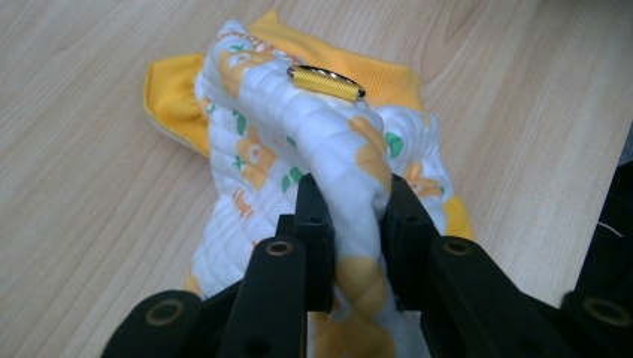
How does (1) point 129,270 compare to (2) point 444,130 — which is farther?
(2) point 444,130

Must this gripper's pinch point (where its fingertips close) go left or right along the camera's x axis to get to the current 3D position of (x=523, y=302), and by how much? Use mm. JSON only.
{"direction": "right", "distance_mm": 26}

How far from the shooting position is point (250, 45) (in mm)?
127

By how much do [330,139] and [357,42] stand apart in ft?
0.532

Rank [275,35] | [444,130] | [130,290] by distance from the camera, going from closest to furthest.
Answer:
1. [275,35]
2. [130,290]
3. [444,130]

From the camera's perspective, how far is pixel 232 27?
14.7cm

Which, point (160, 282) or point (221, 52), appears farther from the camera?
point (160, 282)

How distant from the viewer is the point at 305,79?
9.3 cm

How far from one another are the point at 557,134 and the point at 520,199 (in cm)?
5.3

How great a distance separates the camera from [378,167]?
0.086 m

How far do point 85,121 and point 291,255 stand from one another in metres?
0.204

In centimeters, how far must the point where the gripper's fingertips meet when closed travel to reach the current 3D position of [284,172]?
2.5

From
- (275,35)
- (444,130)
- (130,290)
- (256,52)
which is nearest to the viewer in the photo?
(256,52)

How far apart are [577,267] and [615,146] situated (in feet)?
0.281

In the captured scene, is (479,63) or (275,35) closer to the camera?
(275,35)

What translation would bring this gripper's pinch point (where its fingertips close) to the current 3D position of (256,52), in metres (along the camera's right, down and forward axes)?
(-0.032, -0.053, 0.003)

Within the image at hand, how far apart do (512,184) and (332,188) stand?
169 mm

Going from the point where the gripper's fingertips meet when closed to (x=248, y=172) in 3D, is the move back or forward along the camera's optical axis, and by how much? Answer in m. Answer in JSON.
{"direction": "forward", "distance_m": 0.028}

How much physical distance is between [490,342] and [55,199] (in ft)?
0.769

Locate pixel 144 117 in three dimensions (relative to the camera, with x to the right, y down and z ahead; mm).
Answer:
(-111, -40, 207)

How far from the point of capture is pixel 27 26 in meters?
0.220

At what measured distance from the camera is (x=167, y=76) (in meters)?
0.180

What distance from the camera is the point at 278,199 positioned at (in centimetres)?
12.2

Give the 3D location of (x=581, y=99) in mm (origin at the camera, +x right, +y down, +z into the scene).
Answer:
(179, -54, 217)

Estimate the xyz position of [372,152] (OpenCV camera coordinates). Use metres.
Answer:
(0.015, -0.007, 0.087)

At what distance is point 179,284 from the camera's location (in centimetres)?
18.4

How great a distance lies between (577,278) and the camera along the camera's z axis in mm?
192
